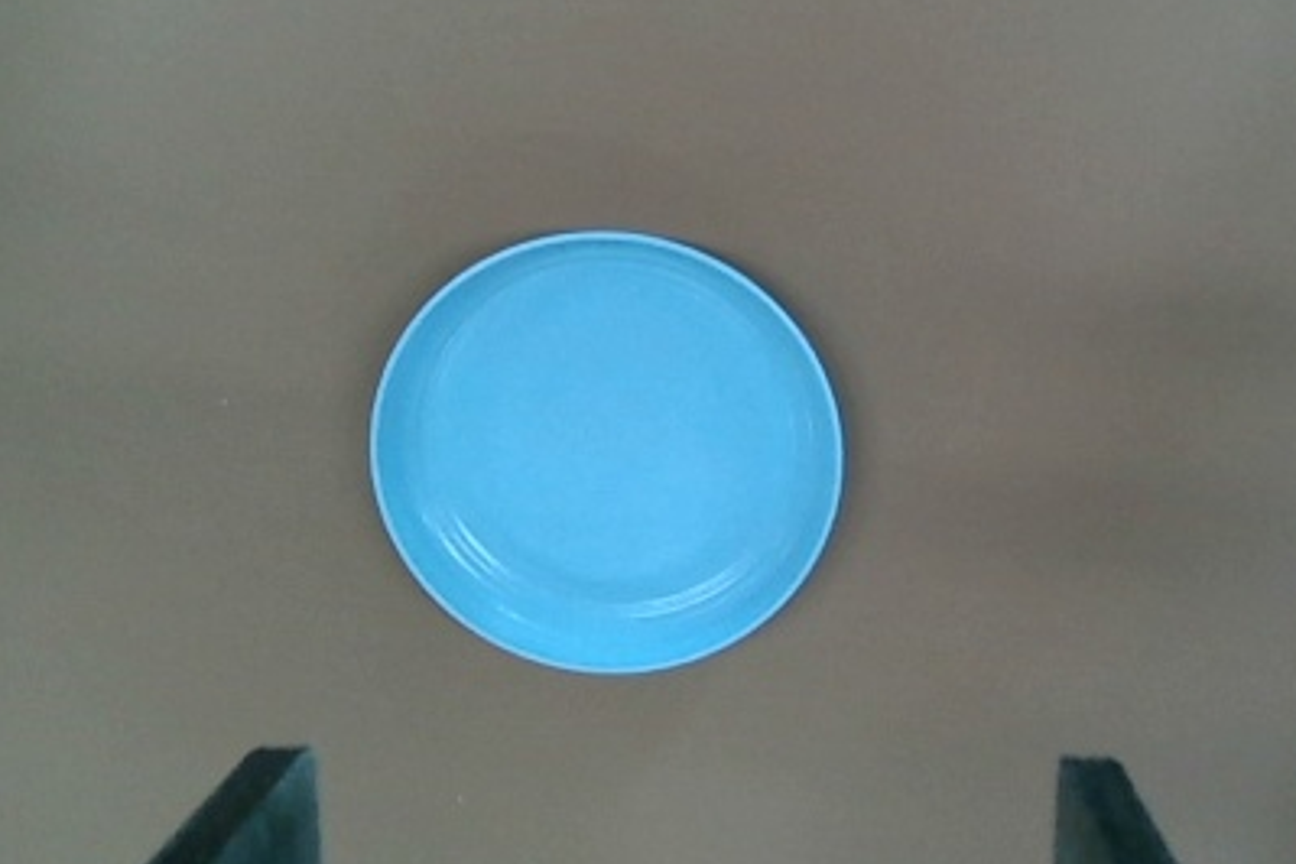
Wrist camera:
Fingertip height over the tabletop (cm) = 37.9
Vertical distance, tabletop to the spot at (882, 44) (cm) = 0.0
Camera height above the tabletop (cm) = 52.2
